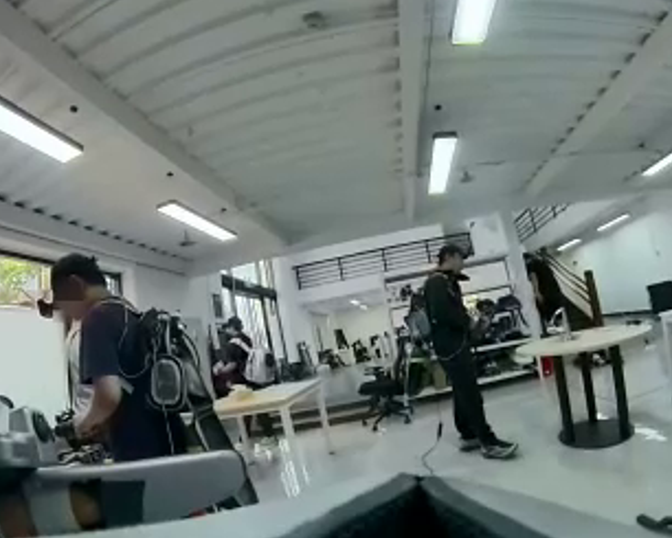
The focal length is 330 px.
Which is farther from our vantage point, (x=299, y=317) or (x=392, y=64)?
(x=299, y=317)

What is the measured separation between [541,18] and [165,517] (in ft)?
9.107

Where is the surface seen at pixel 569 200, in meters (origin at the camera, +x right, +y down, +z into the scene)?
(3.232, -1.078, 3.926)

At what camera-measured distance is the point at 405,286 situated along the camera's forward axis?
4229 millimetres

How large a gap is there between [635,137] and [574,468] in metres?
4.014

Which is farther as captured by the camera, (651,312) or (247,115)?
(651,312)

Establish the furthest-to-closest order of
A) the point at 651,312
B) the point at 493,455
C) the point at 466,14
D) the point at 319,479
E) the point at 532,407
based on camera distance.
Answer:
the point at 651,312 > the point at 532,407 > the point at 319,479 > the point at 493,455 > the point at 466,14

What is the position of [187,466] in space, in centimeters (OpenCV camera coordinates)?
(-7.7, 9.2, 14.5)

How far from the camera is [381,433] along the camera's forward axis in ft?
10.618

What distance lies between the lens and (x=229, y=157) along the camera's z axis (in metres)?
3.046

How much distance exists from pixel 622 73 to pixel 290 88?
2.727 meters

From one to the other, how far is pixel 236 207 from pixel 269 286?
1.508 metres

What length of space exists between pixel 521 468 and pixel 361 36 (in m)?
2.978

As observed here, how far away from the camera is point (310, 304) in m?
4.773

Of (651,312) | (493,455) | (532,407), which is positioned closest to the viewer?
(493,455)

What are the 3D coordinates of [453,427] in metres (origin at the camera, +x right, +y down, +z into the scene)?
(1.110, 1.557, 2.859)

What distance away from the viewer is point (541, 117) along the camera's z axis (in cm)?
280.9

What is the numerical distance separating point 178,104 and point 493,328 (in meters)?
4.117

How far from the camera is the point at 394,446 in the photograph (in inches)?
108.70

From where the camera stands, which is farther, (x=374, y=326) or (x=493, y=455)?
(x=374, y=326)

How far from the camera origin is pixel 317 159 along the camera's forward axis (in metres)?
3.292

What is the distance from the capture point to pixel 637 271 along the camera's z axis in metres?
3.909

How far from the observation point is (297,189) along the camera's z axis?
12.622 feet
